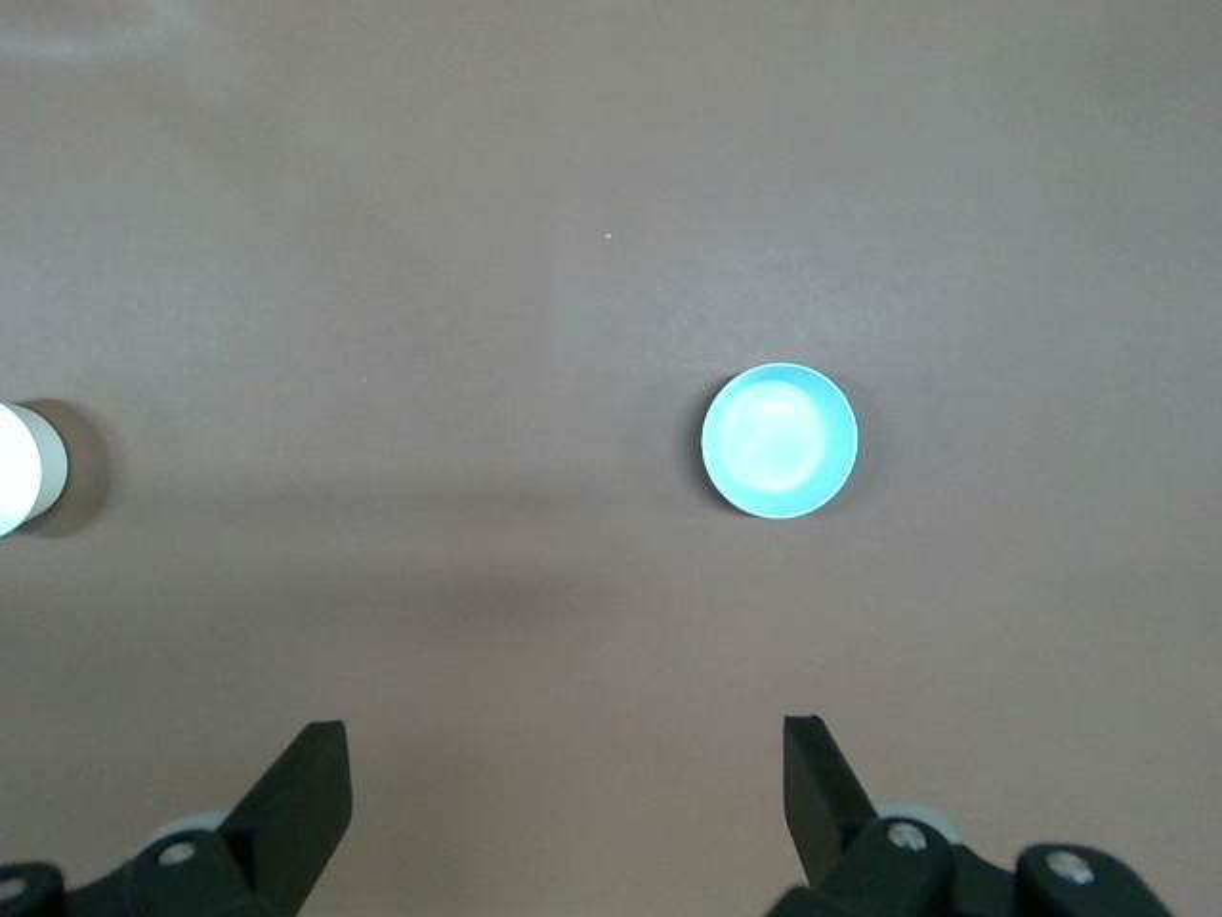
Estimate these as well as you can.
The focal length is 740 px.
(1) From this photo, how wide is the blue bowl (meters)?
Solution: 0.122 m
